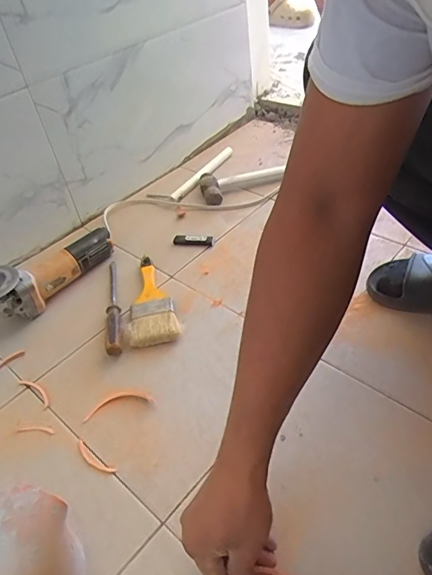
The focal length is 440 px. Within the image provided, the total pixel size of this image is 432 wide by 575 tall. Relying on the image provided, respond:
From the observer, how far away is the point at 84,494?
53.0cm

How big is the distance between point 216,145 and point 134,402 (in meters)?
0.77

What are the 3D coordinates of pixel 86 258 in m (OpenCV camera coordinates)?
(-0.239, -0.054, 0.814)

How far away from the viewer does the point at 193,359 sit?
666 millimetres

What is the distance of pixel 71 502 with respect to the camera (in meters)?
0.53

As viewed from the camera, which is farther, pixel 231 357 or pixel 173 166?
pixel 173 166

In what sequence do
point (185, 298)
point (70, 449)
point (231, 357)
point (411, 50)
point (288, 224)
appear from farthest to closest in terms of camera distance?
point (185, 298) → point (231, 357) → point (70, 449) → point (288, 224) → point (411, 50)

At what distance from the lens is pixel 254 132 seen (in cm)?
118.2

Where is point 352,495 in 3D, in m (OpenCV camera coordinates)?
(0.153, 0.232, 0.493)

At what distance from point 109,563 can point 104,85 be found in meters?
0.83

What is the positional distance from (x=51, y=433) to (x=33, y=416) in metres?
0.04

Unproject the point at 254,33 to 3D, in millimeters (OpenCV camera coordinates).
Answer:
(100, -656, 1140)

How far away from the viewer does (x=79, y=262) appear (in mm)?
801

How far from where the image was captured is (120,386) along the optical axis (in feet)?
2.12

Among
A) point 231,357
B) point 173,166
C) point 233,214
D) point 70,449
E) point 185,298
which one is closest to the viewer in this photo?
point 70,449

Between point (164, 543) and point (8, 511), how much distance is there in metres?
0.17

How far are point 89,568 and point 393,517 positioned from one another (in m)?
0.33

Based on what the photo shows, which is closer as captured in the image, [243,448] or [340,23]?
[340,23]

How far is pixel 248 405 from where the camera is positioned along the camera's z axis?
39.3 cm

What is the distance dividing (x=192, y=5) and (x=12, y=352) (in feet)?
2.60

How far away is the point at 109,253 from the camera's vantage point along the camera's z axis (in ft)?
2.81

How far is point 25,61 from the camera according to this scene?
2.521ft

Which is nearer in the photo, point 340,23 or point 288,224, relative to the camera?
point 340,23
